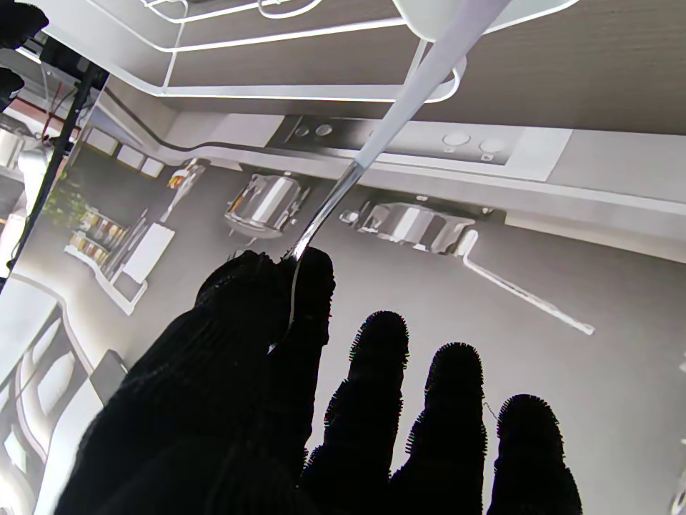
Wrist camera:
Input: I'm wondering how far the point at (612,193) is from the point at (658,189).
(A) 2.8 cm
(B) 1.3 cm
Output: A
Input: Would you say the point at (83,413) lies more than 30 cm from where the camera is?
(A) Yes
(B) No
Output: A
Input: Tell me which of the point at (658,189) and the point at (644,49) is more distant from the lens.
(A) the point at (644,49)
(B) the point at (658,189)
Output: B
